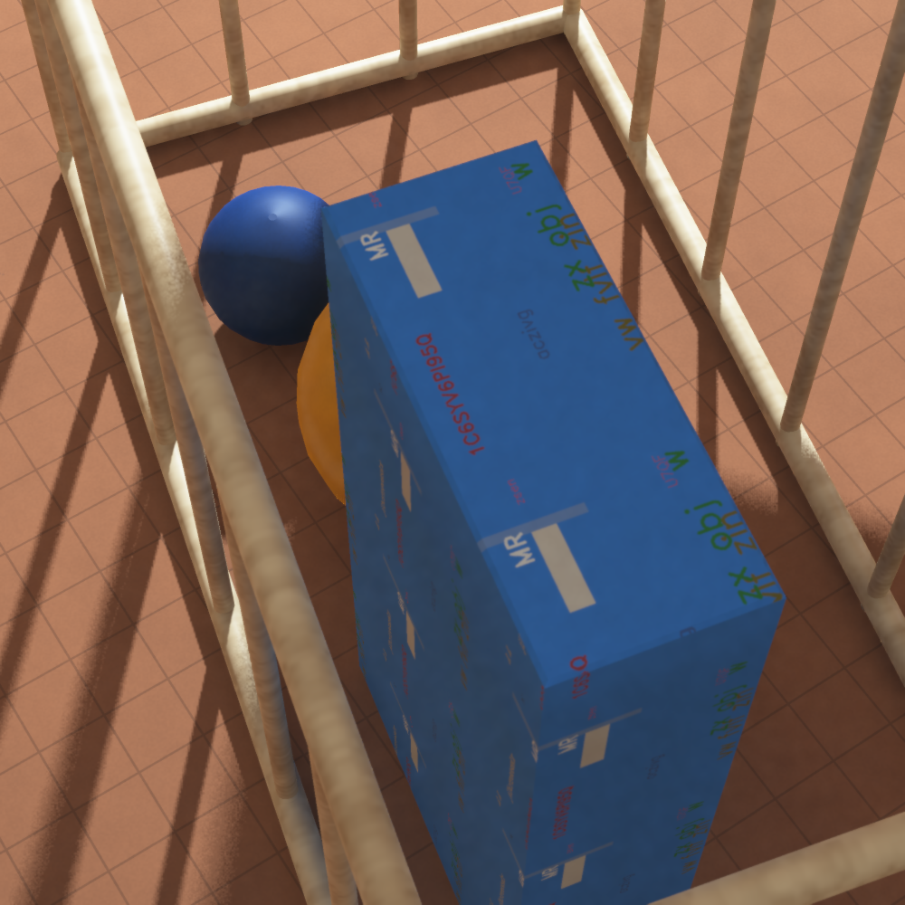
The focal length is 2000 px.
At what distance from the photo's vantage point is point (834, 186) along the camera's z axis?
0.540 meters

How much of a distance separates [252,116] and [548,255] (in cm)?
25.2

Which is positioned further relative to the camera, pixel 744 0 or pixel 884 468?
pixel 744 0

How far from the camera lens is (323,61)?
562 mm

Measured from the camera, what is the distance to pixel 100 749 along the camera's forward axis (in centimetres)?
45.7

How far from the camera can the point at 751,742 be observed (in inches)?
18.05

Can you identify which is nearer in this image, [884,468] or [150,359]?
[150,359]

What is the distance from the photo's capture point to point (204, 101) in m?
0.554

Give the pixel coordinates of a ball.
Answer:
(266, 264)

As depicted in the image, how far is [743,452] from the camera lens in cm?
49.8

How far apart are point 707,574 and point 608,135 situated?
0.285 metres

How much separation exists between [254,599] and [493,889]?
7.6 cm

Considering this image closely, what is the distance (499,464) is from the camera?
29.3 cm

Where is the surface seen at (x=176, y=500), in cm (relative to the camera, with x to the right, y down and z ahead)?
(-6.6, 1.2, 48.2)

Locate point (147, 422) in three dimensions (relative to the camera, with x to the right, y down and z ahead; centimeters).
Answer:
(-7.5, -0.7, 49.3)

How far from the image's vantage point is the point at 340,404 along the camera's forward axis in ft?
1.195

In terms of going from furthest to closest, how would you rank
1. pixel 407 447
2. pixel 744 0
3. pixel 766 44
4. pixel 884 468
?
pixel 744 0 → pixel 884 468 → pixel 766 44 → pixel 407 447

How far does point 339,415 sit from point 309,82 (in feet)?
0.661
